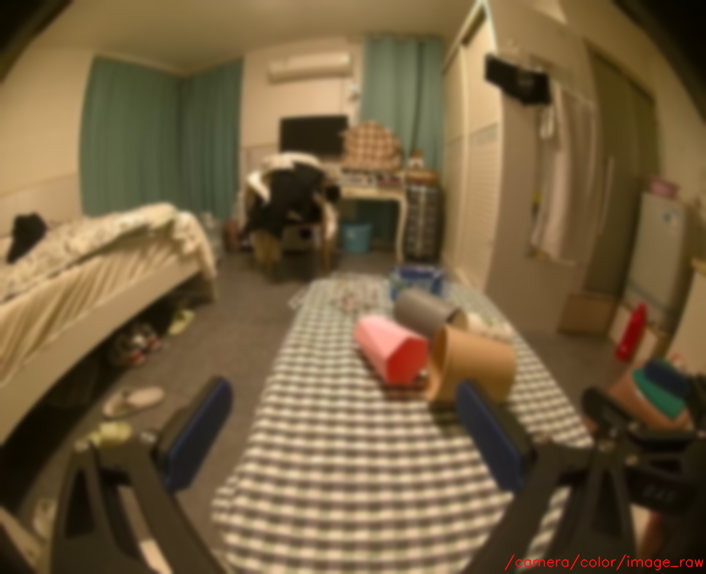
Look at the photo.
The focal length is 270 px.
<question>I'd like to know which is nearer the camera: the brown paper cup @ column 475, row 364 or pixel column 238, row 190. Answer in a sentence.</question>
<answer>Between the brown paper cup @ column 475, row 364 and pixel column 238, row 190, the one closer to the camera is the brown paper cup @ column 475, row 364.</answer>
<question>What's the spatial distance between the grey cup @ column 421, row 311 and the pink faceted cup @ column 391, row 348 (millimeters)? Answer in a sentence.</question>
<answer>Measured point to point, the grey cup @ column 421, row 311 and the pink faceted cup @ column 391, row 348 are 107mm apart.</answer>
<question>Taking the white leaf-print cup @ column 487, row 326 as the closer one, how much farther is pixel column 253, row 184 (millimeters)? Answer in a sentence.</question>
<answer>The difference in camera distance, pixel column 253, row 184 minus the white leaf-print cup @ column 487, row 326, is 1384mm.</answer>
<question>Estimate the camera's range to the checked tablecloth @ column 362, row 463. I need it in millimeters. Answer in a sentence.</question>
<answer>The checked tablecloth @ column 362, row 463 sits 220mm from the camera.</answer>
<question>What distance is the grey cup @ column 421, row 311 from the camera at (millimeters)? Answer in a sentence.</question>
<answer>The distance between the camera and the grey cup @ column 421, row 311 comes out to 379mm.</answer>
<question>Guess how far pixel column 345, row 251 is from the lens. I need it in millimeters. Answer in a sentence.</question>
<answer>In camera coordinates, pixel column 345, row 251 has a depth of 2747mm.</answer>
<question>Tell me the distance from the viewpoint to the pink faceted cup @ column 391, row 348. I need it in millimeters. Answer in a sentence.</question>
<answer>Measured from the camera, the pink faceted cup @ column 391, row 348 is 298mm away.</answer>
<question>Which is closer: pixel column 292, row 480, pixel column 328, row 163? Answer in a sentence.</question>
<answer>Of the two, pixel column 292, row 480 and pixel column 328, row 163, the one nearest the camera is pixel column 292, row 480.</answer>
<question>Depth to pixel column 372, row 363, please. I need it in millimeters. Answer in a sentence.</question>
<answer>The range from the camera to pixel column 372, row 363 is 332mm.</answer>
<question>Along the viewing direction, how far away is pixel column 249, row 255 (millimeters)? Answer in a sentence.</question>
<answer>The camera is separated from pixel column 249, row 255 by 2604mm.</answer>
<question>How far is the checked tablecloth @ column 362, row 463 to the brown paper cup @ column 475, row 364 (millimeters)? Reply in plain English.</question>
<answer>Straight-line distance, the checked tablecloth @ column 362, row 463 to the brown paper cup @ column 475, row 364: 147mm.</answer>
